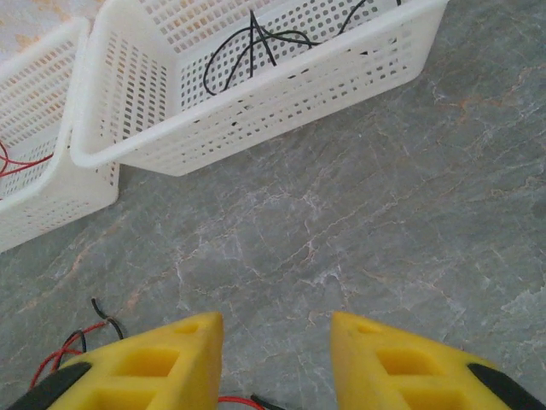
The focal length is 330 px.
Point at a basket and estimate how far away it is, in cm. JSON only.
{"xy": [46, 196], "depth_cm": 32.3}
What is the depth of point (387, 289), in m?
0.243
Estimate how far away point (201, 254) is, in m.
0.325
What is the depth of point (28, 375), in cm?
35.8
